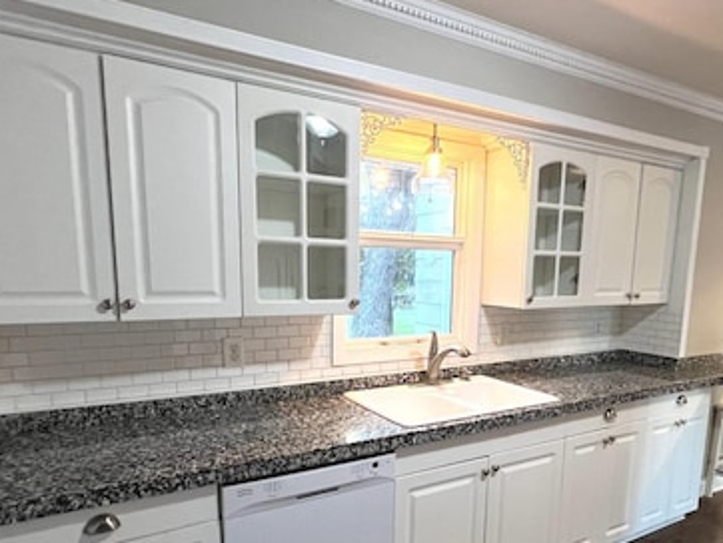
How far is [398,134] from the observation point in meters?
2.52

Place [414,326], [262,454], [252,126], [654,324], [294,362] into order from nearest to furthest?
1. [262,454]
2. [252,126]
3. [294,362]
4. [414,326]
5. [654,324]

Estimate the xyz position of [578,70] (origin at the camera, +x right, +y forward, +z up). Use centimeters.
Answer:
(103, 263, 92)

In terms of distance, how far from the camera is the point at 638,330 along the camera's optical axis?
3.22 meters

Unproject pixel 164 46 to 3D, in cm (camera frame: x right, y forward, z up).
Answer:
(-55, 171, 62)

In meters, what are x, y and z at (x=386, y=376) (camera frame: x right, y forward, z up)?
(0.12, 2.43, -0.49)

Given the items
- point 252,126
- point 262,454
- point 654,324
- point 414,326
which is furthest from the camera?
point 654,324

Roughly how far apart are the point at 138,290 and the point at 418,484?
1128 mm

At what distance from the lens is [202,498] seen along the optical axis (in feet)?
4.85

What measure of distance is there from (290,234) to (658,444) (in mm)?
2130

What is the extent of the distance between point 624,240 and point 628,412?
92cm

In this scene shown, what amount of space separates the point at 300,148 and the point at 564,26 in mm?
1248

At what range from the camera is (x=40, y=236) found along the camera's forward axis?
1597 millimetres

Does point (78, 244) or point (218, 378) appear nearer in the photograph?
point (78, 244)

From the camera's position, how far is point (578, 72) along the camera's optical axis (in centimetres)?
264

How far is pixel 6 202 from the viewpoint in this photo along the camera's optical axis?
157 cm

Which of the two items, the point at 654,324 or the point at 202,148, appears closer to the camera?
the point at 202,148

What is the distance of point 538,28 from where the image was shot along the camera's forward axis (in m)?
2.37

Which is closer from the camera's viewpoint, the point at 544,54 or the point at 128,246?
the point at 128,246

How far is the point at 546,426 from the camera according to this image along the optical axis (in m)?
2.15

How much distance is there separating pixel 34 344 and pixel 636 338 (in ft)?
10.2

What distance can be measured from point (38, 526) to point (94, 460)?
25 centimetres

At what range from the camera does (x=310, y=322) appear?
2249mm
